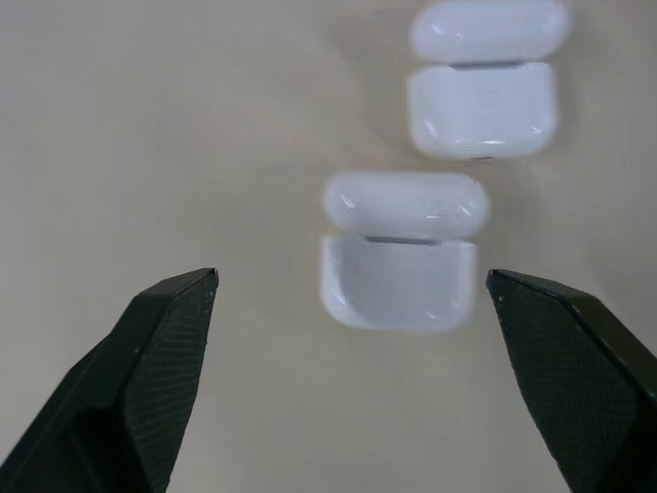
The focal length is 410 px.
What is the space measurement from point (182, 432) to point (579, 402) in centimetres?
7.2

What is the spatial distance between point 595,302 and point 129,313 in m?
0.084

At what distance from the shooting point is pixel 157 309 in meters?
0.070

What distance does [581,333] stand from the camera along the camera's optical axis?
0.068m

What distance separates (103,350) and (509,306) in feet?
0.274

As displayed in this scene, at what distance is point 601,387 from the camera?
63 mm

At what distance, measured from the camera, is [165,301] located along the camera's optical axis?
7.3cm

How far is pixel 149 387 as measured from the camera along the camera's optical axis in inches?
2.50

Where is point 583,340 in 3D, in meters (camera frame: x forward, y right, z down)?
(0.067, 0.043, 0.016)

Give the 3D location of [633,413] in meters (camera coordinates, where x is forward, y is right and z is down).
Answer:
(0.058, 0.045, 0.024)

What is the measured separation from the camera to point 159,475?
67 mm

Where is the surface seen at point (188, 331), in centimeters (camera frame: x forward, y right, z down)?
(8.0, -2.8, 1.6)

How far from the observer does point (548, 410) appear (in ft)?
0.251

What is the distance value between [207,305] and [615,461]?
0.269 feet

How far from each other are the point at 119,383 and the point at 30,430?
0.043 feet

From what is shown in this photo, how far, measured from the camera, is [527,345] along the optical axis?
3.36 inches

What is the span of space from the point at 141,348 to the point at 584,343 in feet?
0.237

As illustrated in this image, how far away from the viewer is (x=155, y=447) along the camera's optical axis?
6.5 centimetres
